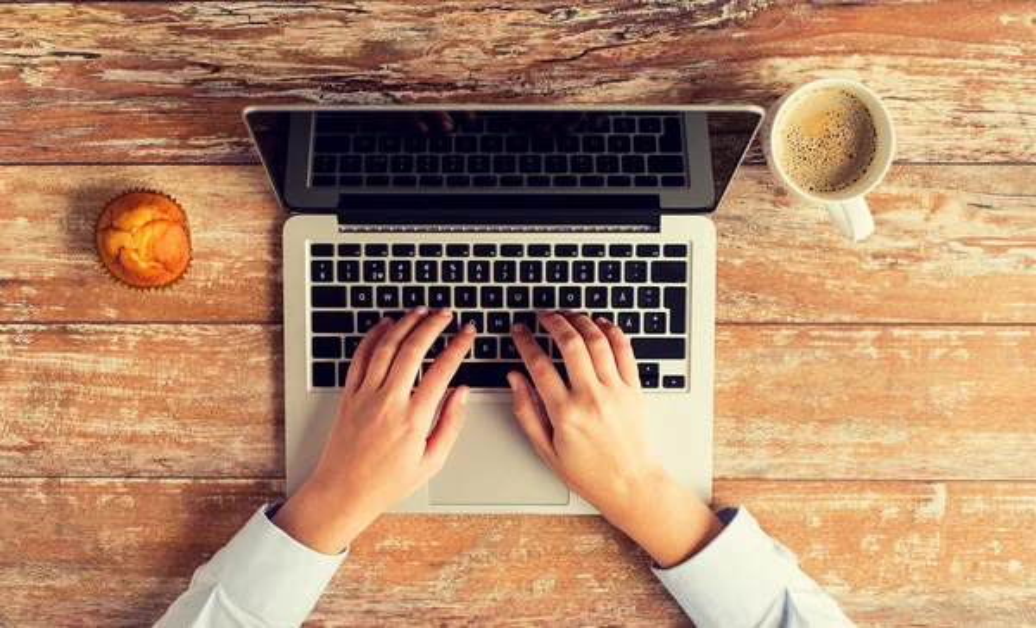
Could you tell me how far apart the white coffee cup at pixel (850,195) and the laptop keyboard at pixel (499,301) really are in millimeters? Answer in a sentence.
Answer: It's about 261 mm.
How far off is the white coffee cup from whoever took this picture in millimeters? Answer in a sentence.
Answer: It's roughly 805 mm from the lens.
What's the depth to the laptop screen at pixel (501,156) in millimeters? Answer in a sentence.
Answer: The camera is 783 mm from the laptop screen at pixel (501,156).
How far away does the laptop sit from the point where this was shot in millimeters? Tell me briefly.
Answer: Close to 838 mm.
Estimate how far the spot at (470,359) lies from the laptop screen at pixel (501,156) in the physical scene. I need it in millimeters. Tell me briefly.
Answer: Somewhere around 156 mm.
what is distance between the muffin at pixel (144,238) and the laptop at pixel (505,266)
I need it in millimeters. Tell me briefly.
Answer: Around 258 mm.
